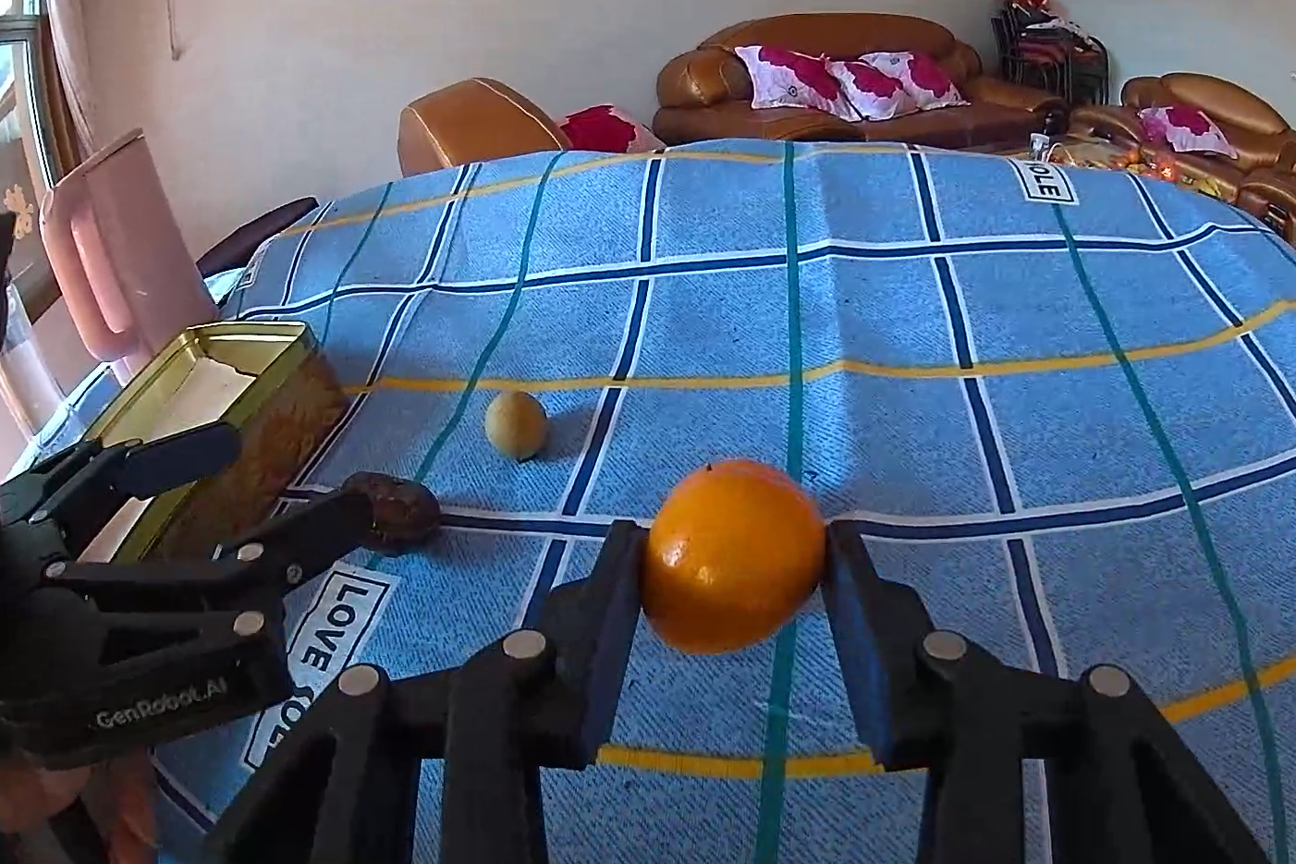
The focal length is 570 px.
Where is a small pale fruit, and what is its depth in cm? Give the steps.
Pixel: (514, 418)
Edge pixels: (502, 452), (530, 395)
Apparent size = sqrt((530 - 502)^2 + (452 - 395)^2) = 64 px
Physical size: about 2.6 cm
Distance = focal length * physical size / apparent size = 570 * 2.6 / 64 = 23.2 cm
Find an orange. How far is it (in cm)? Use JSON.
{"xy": [734, 552], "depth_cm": 10.1}
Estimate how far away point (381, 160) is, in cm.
196.6
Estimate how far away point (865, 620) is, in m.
0.081
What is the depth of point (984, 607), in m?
0.151
